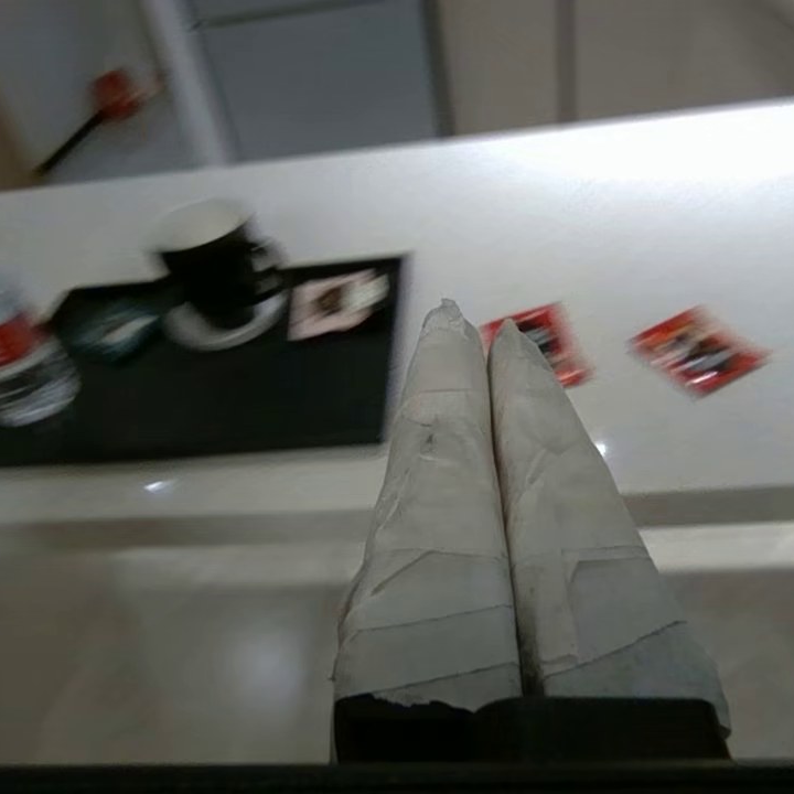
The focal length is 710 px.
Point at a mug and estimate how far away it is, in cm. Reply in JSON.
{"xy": [222, 263], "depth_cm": 59.5}
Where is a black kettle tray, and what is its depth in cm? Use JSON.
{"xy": [266, 395], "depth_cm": 58.1}
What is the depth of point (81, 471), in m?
0.55
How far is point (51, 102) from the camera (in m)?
3.53
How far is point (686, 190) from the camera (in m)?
0.73
